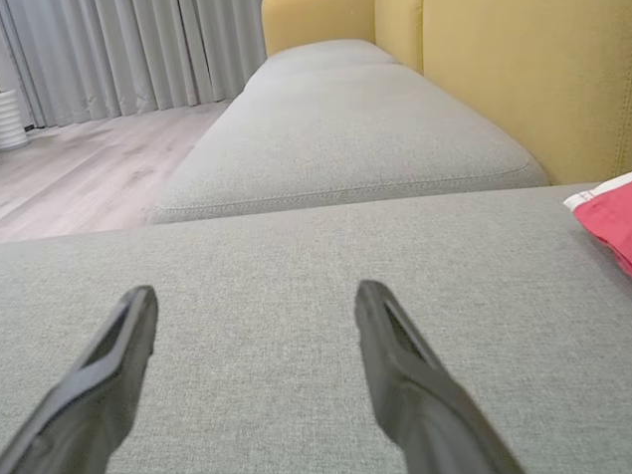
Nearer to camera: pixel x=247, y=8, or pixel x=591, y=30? Pixel x=591, y=30 is nearer.
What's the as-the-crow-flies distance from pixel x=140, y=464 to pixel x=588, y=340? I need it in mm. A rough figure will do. Close to 231 mm.
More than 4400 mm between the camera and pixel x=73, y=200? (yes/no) No
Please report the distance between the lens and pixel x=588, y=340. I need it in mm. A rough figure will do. The depth is 266 mm.
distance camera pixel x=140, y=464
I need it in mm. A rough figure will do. Looks like 213 mm.
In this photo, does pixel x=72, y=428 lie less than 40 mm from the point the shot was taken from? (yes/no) No
